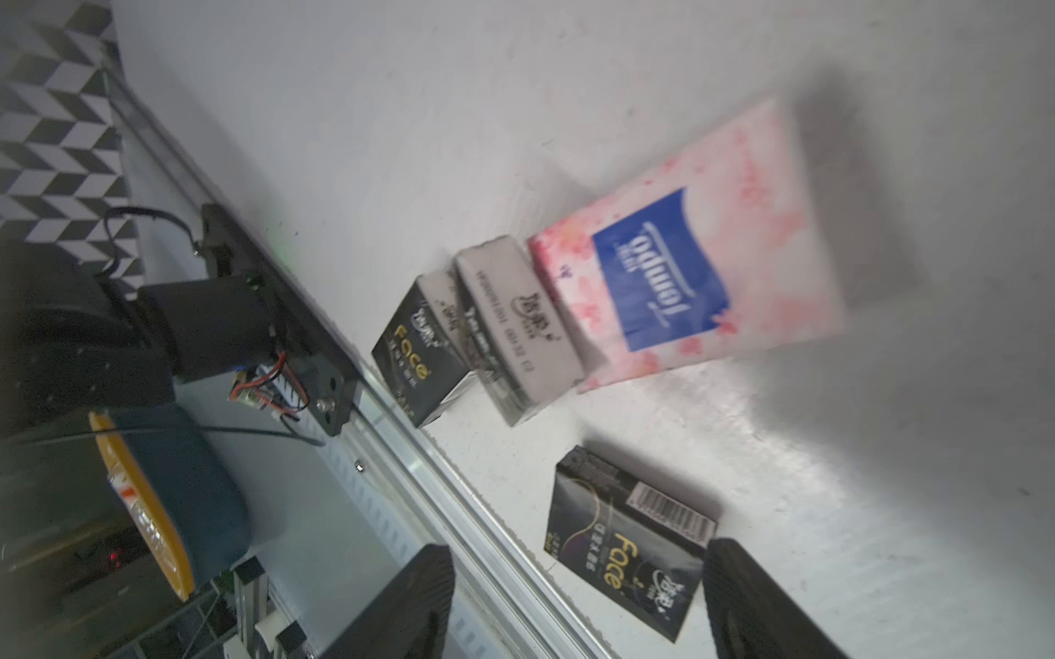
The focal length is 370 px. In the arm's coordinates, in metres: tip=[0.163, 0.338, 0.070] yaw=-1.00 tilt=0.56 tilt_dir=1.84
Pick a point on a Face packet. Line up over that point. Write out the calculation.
Face packet: pixel (621, 541)
Spot straight below the gripper: (636, 444)
Gap right in the picture ≈ 0.002 m
Gap up in the picture ≈ -0.029 m
Picture right, in the arm's axes = (cos(yaw), sin(yaw)) = (cos(-1.00), sin(-1.00)) = (0.540, -0.841)
Picture up, in the arm's axes = (-sin(yaw), cos(yaw)) = (0.841, 0.540)
Move = gap right · picture right + gap up · picture up = 0.002 · (0.540, -0.841) + (-0.029) · (0.841, 0.540) = (-0.023, -0.017) m
Target = tip + move = (0.163, 0.338) + (-0.023, -0.017) = (0.140, 0.321) m
Distance to move = √((-0.023)² + (-0.017)²) = 0.029 m
Lined up to begin with (within 0.02 m)? 0.029 ≥ 0.02, so no
